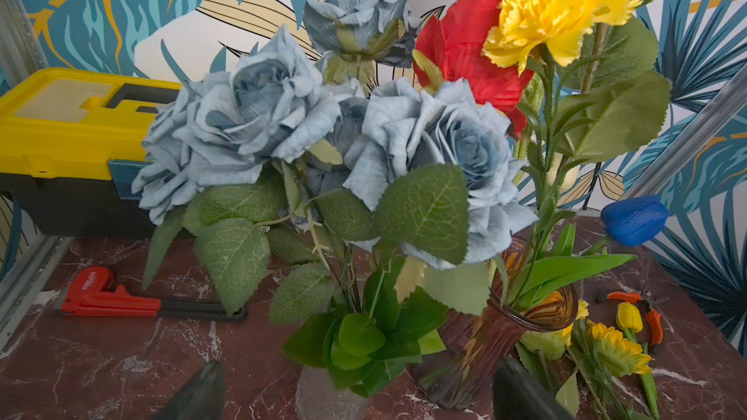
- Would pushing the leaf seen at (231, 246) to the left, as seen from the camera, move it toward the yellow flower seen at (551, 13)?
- no
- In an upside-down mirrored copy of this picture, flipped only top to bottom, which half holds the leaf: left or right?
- left
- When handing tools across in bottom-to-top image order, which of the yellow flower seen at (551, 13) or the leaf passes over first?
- the leaf
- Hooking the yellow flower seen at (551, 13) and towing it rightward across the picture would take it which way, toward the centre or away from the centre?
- away from the centre
